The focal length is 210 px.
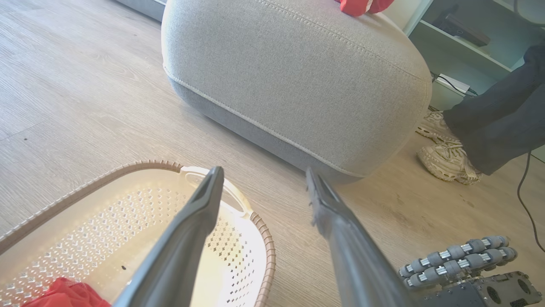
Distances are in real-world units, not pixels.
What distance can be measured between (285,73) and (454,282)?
46.3 cm

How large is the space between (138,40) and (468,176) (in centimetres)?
141.1

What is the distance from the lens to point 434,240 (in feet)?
1.89

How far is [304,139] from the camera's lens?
44.7 centimetres

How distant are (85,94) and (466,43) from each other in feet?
6.59

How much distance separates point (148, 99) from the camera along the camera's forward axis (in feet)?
1.94

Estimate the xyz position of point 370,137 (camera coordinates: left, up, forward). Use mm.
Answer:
(-189, 19, 393)

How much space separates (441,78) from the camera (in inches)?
57.81

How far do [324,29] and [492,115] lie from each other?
0.94 meters

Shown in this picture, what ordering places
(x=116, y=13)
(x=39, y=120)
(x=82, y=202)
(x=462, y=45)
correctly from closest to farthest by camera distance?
(x=82, y=202) < (x=39, y=120) < (x=116, y=13) < (x=462, y=45)

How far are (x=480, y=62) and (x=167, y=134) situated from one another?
194.9 centimetres

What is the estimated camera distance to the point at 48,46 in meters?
0.61

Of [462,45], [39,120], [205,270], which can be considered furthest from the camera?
[462,45]

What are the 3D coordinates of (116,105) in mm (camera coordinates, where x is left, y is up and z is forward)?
(404, 111, 536)

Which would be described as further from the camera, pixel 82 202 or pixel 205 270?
pixel 205 270

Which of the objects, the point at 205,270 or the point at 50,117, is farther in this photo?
the point at 50,117

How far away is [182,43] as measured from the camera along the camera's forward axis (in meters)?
0.43

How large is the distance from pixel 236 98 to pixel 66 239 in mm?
351

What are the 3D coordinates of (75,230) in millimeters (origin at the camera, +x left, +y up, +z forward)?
(228, -97, 235)

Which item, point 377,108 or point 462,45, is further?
point 462,45

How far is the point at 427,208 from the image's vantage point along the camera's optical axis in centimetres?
66.7

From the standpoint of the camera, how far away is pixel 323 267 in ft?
1.36

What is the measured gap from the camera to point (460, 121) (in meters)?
0.94
